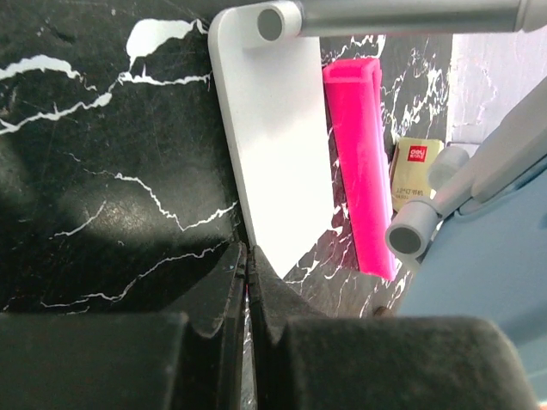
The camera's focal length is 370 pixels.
the surface at (82, 174) depth estimate	9.2 cm
the surface at (417, 165) depth from viewpoint	29.2 cm
depth gap the surface at (181, 146) vs the surface at (22, 67)	4.1 cm
depth at the surface at (274, 96)	14.5 cm
range offset the surface at (101, 296) behind the surface at (113, 369)	7.2 cm
